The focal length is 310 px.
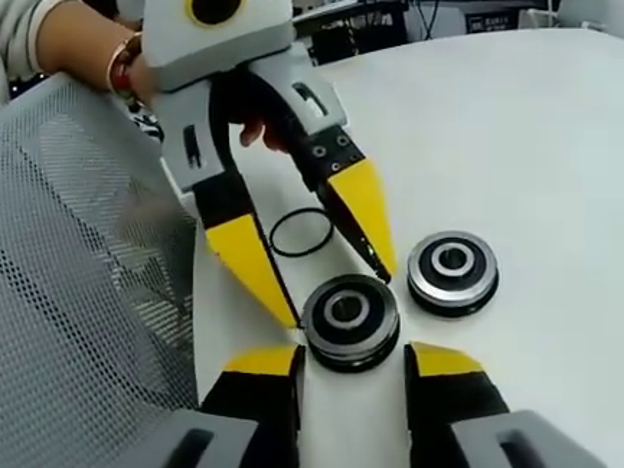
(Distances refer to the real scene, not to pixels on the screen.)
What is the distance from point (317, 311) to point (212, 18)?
0.139 m

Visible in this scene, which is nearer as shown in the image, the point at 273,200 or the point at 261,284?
the point at 261,284

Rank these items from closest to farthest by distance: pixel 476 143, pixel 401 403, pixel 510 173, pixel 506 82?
1. pixel 401 403
2. pixel 510 173
3. pixel 476 143
4. pixel 506 82

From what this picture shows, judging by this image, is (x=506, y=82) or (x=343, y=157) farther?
(x=506, y=82)

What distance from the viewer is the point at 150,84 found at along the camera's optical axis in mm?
134

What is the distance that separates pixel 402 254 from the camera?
16.3cm

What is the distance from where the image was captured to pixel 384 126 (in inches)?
10.89

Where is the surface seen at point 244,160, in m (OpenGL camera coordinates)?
(-0.071, 0.074, -0.303)

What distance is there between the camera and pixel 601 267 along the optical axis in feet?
0.353

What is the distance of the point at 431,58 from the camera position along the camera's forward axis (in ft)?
1.378

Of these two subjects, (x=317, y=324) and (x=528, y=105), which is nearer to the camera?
(x=317, y=324)

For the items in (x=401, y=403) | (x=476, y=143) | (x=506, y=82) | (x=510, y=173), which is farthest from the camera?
(x=506, y=82)

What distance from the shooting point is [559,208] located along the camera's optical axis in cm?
14.5

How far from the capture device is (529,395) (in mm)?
88

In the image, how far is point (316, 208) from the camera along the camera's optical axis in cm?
21.1

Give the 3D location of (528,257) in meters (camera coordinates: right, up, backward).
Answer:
(0.113, -0.015, -0.133)

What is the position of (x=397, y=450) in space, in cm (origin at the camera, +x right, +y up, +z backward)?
(3.0, -8.5, -9.4)

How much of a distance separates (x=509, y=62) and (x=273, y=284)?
0.483m

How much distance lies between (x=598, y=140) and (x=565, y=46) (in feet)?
1.507

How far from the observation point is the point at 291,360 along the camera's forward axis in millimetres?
100

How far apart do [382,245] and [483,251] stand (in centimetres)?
5.1

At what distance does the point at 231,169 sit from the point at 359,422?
11.8cm

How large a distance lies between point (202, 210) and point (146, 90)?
0.101 m
